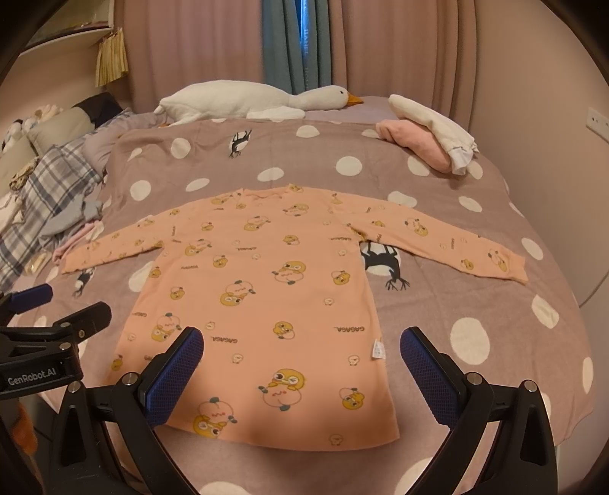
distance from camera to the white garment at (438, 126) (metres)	0.436
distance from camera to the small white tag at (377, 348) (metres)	0.238
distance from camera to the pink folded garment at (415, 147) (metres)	0.506
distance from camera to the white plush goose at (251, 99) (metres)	0.672
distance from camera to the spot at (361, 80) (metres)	0.991
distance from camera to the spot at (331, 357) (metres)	0.240
